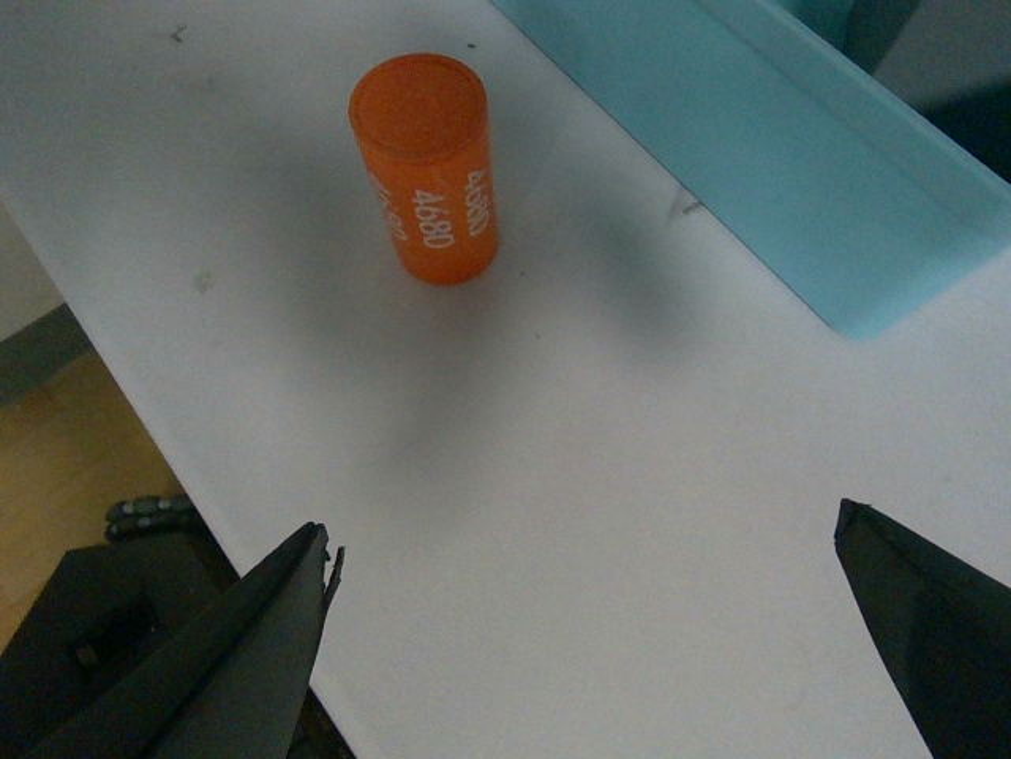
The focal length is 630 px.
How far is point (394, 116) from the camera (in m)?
0.20
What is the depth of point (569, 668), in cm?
21.9
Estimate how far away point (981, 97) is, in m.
0.24
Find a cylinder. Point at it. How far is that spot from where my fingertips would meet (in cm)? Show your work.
Where the fingertips would meet: at (555, 528), depth ~ 10.0 cm
Cylinder: at (428, 166), depth ~ 20.1 cm
Ahead = object depth - fingertip depth = 20.1 - 10.0 = 10.1 cm
Right of the fingertips ~ -3.3 cm
Down from the fingertips ~ -9.3 cm
Distance = sqrt(ahead**2 + right**2 + down**2) = sqrt(10.1**2 + (-3.3)**2 + (-9.3)**2) = 14.1 cm
